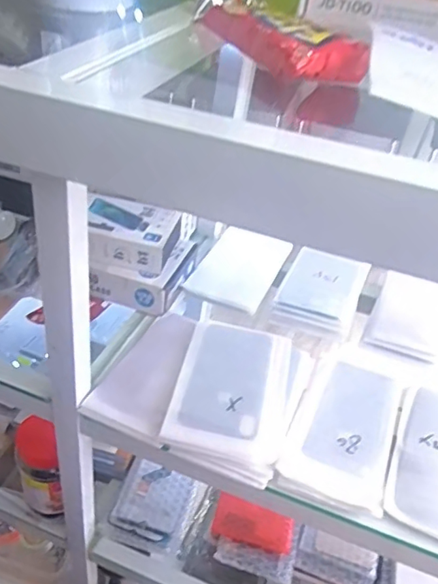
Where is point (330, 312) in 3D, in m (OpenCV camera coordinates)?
(0.116, 0.029, 0.572)

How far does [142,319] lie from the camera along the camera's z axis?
1.749 feet

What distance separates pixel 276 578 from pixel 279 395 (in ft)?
0.79

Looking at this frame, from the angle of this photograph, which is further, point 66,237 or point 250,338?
point 250,338

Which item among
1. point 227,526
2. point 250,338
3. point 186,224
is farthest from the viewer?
point 186,224

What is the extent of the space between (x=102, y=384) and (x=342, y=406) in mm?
216

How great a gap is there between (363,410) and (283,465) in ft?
0.36

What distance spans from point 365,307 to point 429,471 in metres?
0.23

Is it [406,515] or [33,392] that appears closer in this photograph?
[406,515]

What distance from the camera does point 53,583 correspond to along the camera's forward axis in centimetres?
68.4

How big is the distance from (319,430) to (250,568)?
0.728 feet

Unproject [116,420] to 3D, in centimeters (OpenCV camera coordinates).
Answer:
(-8.5, 10.9, 41.0)

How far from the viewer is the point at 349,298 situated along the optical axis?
613 mm

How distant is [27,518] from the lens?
1.933 ft

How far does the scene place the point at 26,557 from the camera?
68.7 centimetres

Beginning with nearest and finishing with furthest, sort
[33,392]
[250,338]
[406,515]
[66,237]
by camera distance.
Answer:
[66,237] → [406,515] → [33,392] → [250,338]

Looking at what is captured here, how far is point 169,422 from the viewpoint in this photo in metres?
0.40

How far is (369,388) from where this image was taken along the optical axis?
0.49 m

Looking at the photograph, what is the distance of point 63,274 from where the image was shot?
0.35 metres

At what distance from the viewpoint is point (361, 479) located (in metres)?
0.41

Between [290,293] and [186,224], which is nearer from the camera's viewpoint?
[290,293]

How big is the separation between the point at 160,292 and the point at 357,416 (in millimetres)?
220

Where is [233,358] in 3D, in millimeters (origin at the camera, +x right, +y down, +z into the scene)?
(12, 66, 481)
